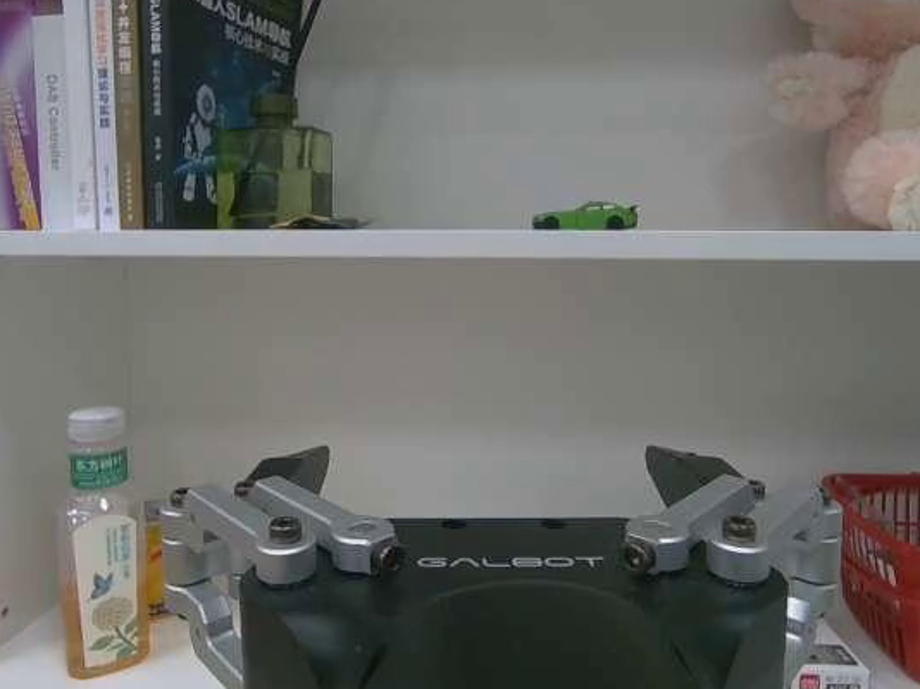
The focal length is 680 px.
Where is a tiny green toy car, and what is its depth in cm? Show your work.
Position in the image: (595, 216)
Edge pixels: (534, 216), (638, 216)
Span in the image = 638 - 534 = 104 px
Actual span ≈ 8.0 cm
Depth = focal length * actual span / span in the image = 680 * 8.0 / 104 = 52.3 cm
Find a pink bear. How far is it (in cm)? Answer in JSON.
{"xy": [901, 0], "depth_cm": 53.2}
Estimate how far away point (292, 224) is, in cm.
51.8
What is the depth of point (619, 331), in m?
0.679
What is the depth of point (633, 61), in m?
0.653
